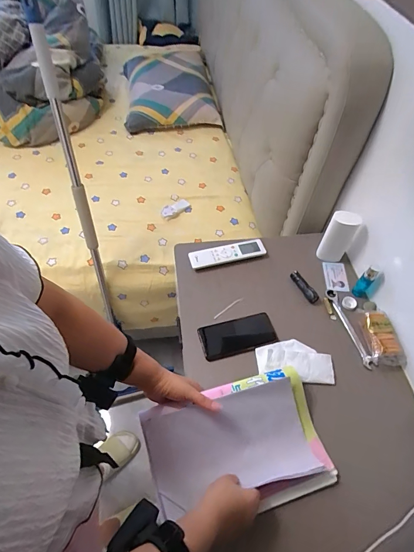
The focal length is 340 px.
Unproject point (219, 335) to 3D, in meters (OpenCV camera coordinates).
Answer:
(0.026, 0.129, 0.739)

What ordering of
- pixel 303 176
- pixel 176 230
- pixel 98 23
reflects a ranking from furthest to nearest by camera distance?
pixel 98 23 > pixel 176 230 > pixel 303 176

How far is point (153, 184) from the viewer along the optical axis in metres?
1.279

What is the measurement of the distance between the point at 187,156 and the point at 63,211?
0.527 metres

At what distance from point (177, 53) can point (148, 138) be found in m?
0.477

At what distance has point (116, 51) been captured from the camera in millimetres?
1706

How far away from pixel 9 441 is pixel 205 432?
0.412 metres

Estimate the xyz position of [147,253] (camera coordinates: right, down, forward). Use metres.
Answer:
(-0.197, -0.075, 1.125)

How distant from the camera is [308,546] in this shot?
532 mm

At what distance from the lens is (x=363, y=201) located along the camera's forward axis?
79.1 centimetres

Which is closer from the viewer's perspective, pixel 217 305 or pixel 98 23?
pixel 217 305

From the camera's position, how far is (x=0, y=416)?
9.37 inches

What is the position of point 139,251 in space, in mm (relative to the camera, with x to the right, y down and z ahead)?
(-225, -81, 1128)

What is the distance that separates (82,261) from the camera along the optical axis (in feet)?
3.533

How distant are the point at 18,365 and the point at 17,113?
1.379m

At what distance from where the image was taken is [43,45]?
2.375ft

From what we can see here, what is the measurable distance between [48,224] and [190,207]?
0.497 metres

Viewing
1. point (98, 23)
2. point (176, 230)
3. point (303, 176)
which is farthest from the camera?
point (98, 23)

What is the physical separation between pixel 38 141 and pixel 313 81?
1.050 meters

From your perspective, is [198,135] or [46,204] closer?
[46,204]

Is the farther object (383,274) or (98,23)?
(98,23)

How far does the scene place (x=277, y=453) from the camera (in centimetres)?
60.5

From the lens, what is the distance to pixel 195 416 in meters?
0.596
